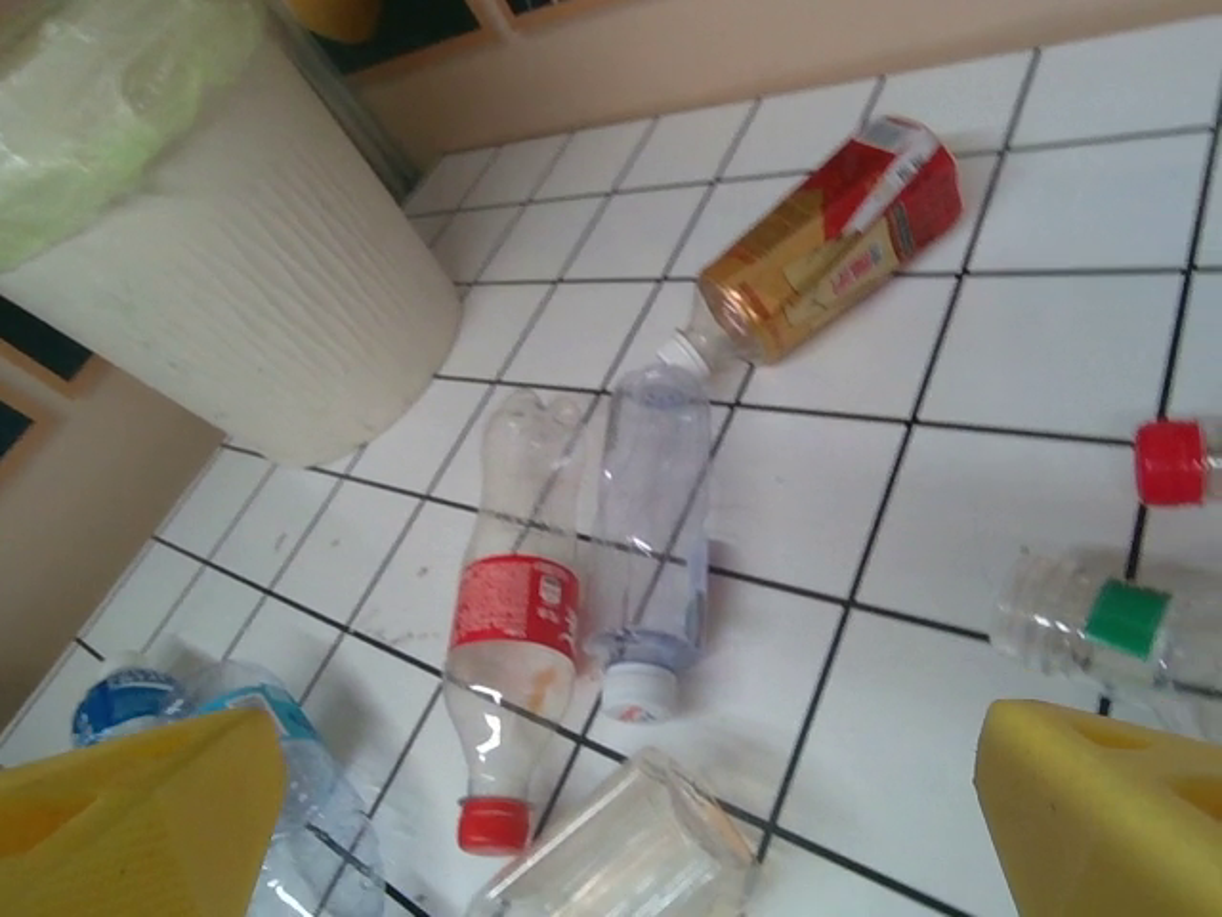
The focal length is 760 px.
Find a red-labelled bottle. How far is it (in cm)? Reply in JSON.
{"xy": [510, 658], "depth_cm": 34.1}
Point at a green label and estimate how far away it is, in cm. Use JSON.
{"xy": [1127, 612], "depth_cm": 24.0}
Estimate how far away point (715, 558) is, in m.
0.38
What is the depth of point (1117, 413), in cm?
32.6
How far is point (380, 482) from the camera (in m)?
0.55
